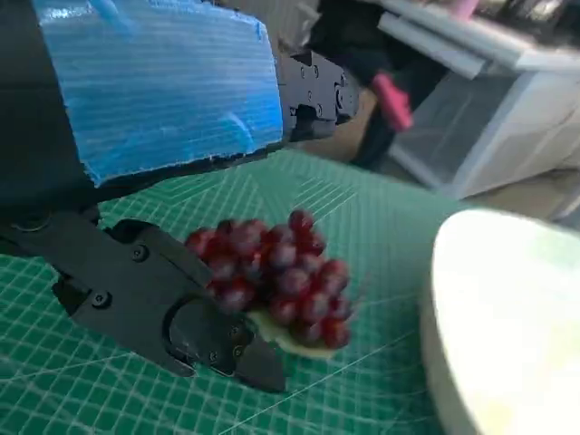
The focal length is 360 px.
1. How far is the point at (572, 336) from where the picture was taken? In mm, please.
Maybe 290 mm.
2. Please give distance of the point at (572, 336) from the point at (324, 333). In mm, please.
Around 232 mm, point to point.
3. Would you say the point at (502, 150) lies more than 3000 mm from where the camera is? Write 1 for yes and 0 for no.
0
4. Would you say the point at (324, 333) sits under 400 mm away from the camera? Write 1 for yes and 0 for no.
1
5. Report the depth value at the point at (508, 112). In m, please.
The camera is 1.536 m from the point at (508, 112).
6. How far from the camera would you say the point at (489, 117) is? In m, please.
Roughly 1.609 m.
